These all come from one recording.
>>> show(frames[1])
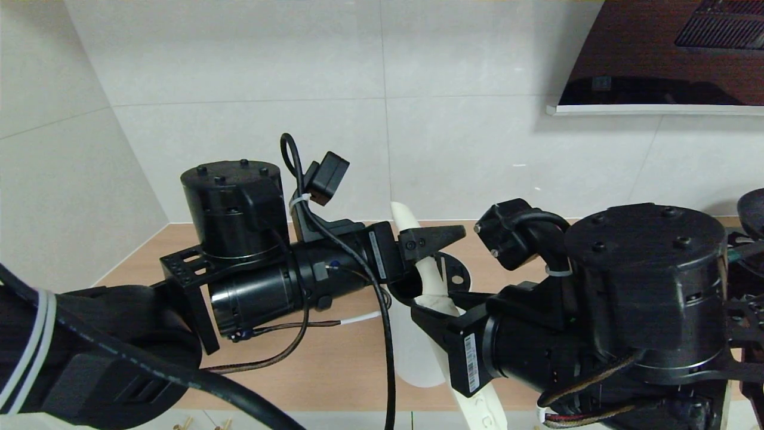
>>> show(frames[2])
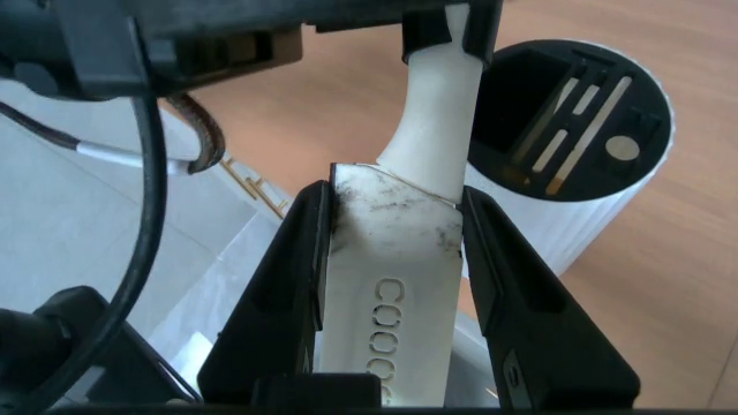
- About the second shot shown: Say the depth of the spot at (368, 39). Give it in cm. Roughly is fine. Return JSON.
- {"value_cm": 67}
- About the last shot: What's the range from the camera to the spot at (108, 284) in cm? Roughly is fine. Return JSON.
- {"value_cm": 109}
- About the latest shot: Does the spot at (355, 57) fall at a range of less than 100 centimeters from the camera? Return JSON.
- {"value": true}
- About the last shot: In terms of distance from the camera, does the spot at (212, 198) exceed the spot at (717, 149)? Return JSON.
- {"value": true}
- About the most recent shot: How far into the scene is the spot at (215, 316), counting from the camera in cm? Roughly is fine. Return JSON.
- {"value_cm": 124}
